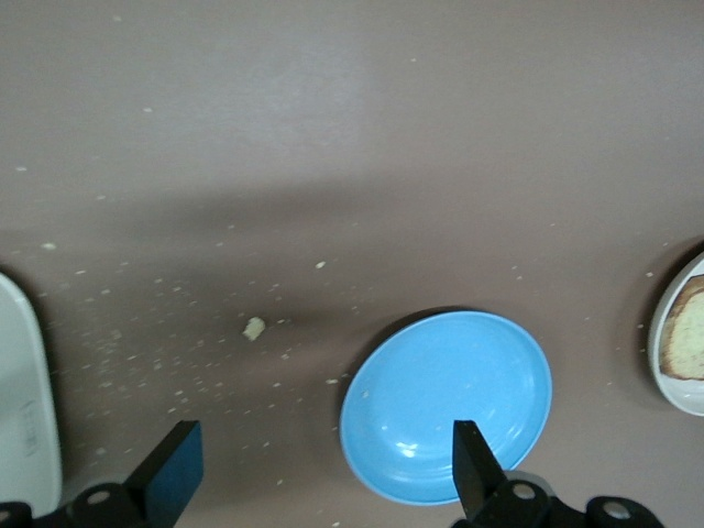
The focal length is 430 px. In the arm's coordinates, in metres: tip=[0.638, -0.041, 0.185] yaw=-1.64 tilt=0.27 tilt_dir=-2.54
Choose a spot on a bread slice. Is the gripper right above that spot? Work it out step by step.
Bread slice: at (683, 330)
Going straight down, the gripper lands at: (301, 277)
Error right in the image ≈ 0.356 m
Error up in the image ≈ -0.072 m
Image right, in the arm's axes = (cos(yaw), sin(yaw)) = (cos(-1.64), sin(-1.64)) = (-0.069, -0.998)
Image up, in the arm's axes = (-sin(yaw), cos(yaw)) = (0.998, -0.069)
Move = error right × image right + error up × image up = 0.356 × (-0.069, -0.998) + (-0.072) × (0.998, -0.069) = (-0.096, -0.350) m
Goal = tip + move = (0.638, -0.041) + (-0.096, -0.350) = (0.542, -0.391) m
Distance to move = √((-0.096)² + (-0.350)²) = 0.363 m
Lined up (within 0.02 m)? 0.363 ≥ 0.02, so no
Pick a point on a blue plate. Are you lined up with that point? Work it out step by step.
Blue plate: at (455, 365)
Going straight down, the gripper lands at: (301, 277)
Error right in the image ≈ 0.135 m
Error up in the image ≈ -0.092 m
Image right, in the arm's axes = (cos(yaw), sin(yaw)) = (cos(-1.64), sin(-1.64)) = (-0.069, -0.998)
Image up, in the arm's axes = (-sin(yaw), cos(yaw)) = (0.998, -0.069)
Move = error right × image right + error up × image up = 0.135 × (-0.069, -0.998) + (-0.092) × (0.998, -0.069) = (-0.101, -0.128) m
Goal = tip + move = (0.638, -0.041) + (-0.101, -0.128) = (0.537, -0.169) m
Distance to move = √((-0.101)² + (-0.128)²) = 0.163 m
Lined up (within 0.02 m)? 0.163 ≥ 0.02, so no
